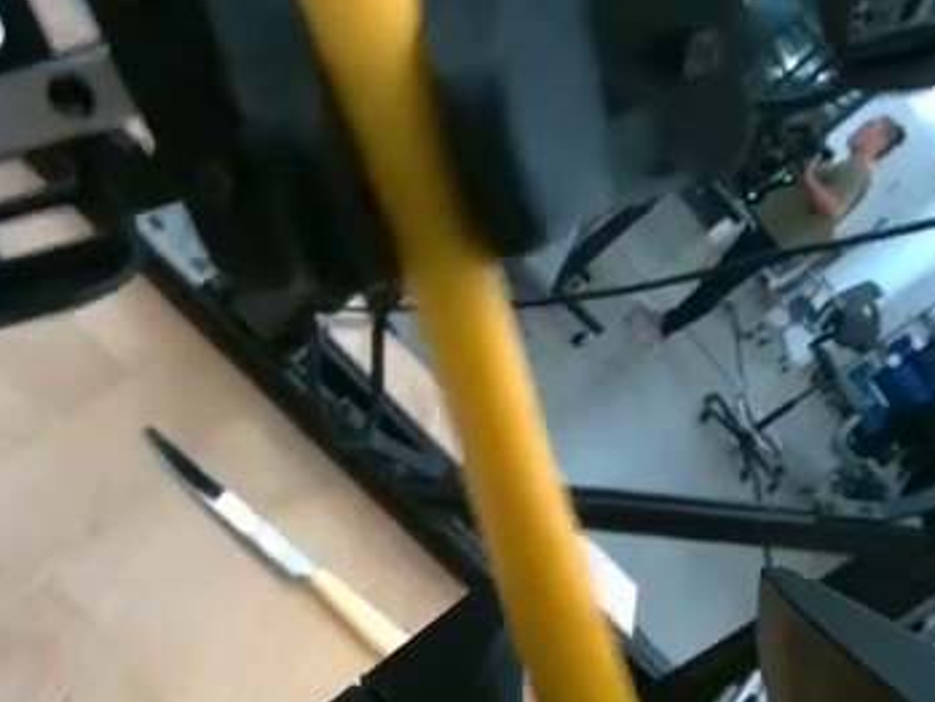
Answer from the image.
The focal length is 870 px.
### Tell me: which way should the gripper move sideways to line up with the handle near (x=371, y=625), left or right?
left

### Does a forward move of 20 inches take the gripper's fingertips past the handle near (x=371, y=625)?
yes

